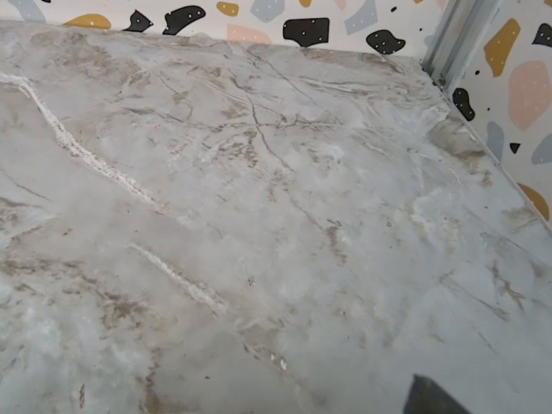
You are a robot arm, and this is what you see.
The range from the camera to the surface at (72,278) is 225 mm.
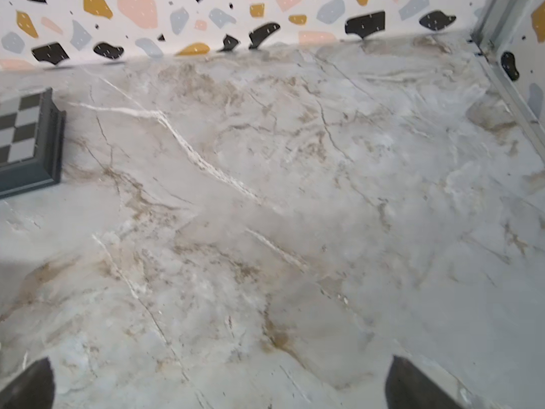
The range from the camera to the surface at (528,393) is 270 mm.
